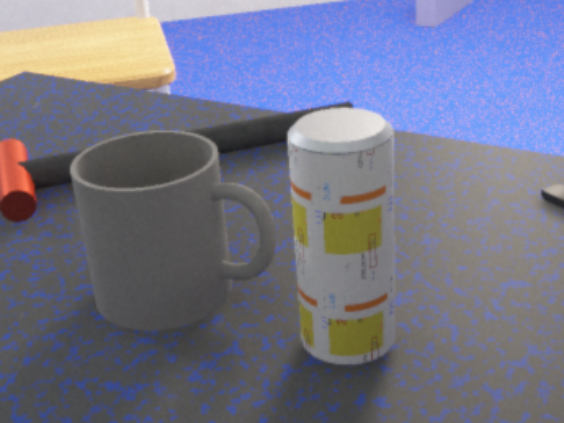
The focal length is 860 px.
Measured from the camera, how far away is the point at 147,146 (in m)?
0.552

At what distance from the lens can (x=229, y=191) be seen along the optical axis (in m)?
0.496

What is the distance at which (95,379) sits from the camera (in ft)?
1.566

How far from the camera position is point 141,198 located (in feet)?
1.560

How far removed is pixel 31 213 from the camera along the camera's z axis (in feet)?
2.148

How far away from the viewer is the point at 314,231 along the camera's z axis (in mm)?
434

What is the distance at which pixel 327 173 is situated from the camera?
415mm

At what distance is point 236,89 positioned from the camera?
2769 mm

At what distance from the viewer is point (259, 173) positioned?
70.4cm
